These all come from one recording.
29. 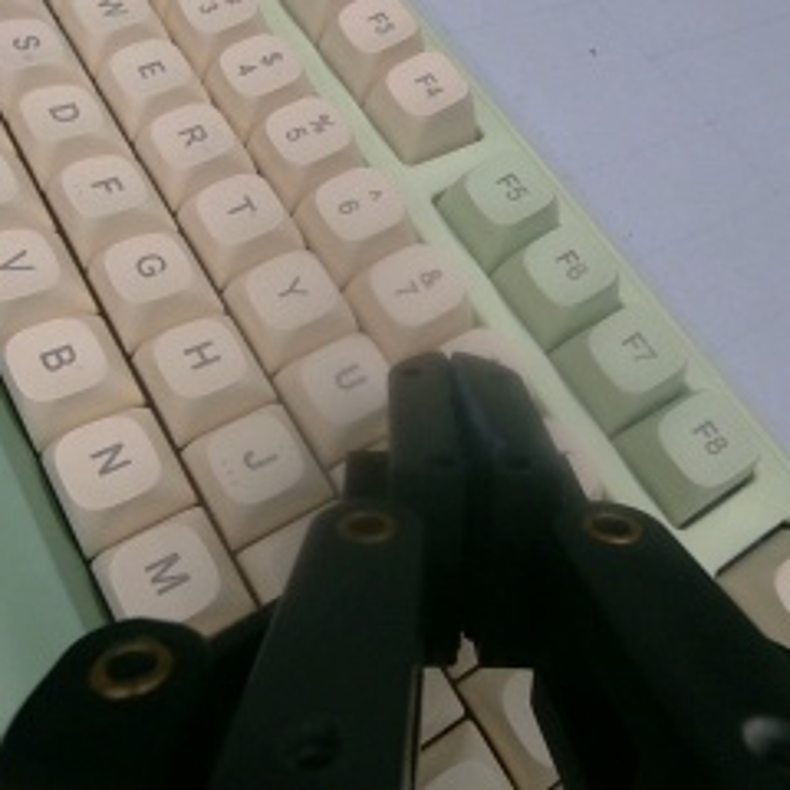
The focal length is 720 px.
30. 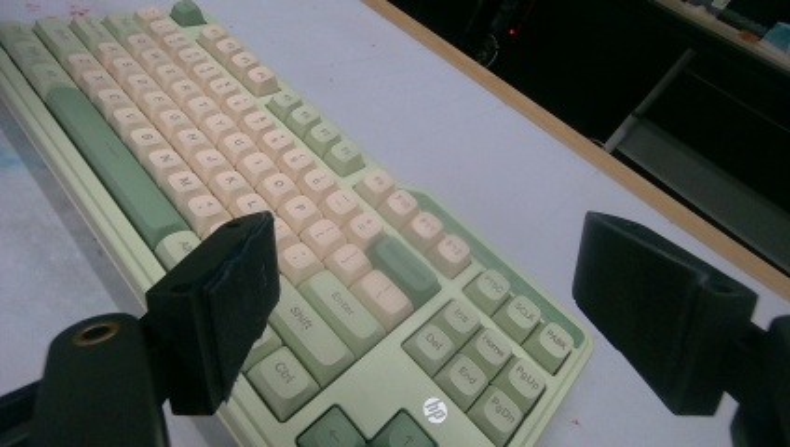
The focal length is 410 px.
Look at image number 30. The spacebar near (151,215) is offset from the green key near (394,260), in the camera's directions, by 11 cm to the left, 2 cm up and 2 cm back.
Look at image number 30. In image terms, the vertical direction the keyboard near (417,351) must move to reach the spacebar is up.
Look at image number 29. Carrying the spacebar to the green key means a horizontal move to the right in the frame.
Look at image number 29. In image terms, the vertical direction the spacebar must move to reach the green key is up.
